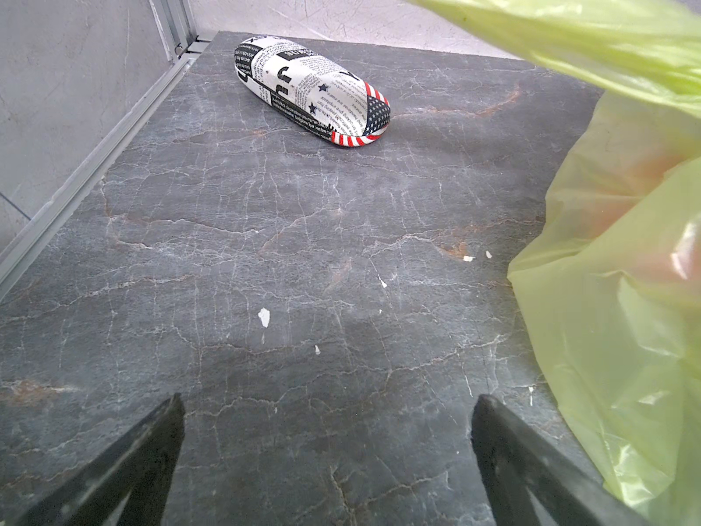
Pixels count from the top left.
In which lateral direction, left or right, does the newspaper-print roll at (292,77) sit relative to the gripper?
Left, I think.
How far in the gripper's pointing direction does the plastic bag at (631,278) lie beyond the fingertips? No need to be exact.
It's 3 cm.
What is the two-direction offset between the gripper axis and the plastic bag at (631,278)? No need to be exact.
The sideways and vertical offset from the gripper's axis to the plastic bag at (631,278) is 11 cm right and 3 cm up.
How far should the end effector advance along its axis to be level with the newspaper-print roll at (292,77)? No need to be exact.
20 cm more.
